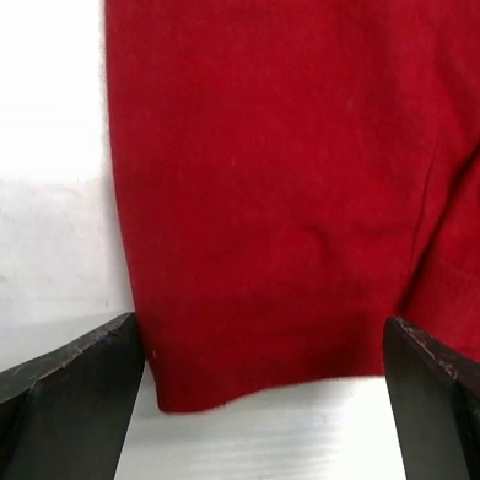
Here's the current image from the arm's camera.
Robot self-check: advance 0.12 metres in gripper direction; still short of the red cloth near (438,149)? Answer: No.
Is the red cloth near (438,149) leftward or rightward of the gripper? Answer: right
